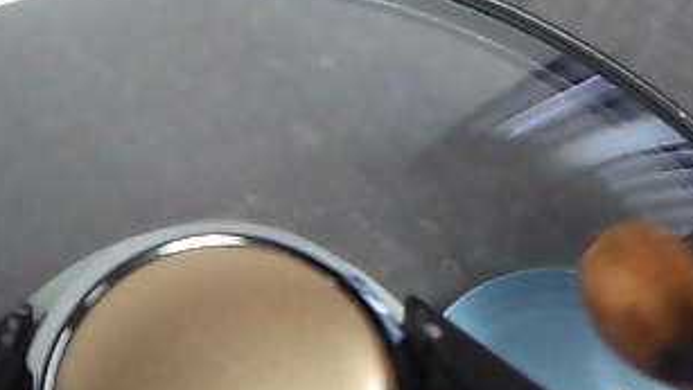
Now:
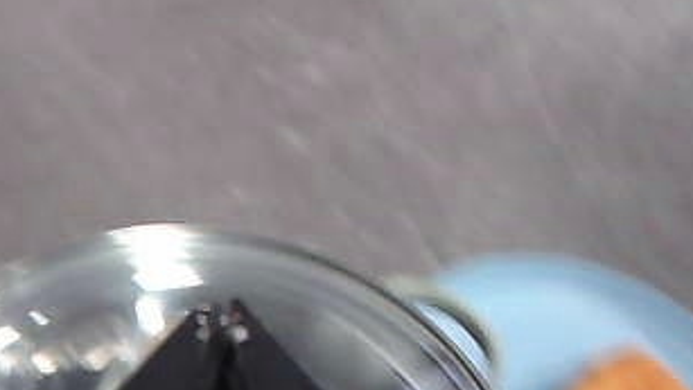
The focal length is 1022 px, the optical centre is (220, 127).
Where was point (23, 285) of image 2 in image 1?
hidden
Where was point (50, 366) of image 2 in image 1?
out of view
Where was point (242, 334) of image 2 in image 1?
on the gripper
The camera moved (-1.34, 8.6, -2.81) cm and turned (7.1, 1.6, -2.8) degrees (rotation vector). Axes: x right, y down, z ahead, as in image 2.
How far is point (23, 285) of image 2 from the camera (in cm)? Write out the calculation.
Same point in image 1: hidden, so can't triangulate
Estimated depth ≈ 42.7 cm
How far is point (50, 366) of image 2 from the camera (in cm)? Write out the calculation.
Same point in image 1: out of view, so can't triangulate
Estimated depth ≈ 41.5 cm
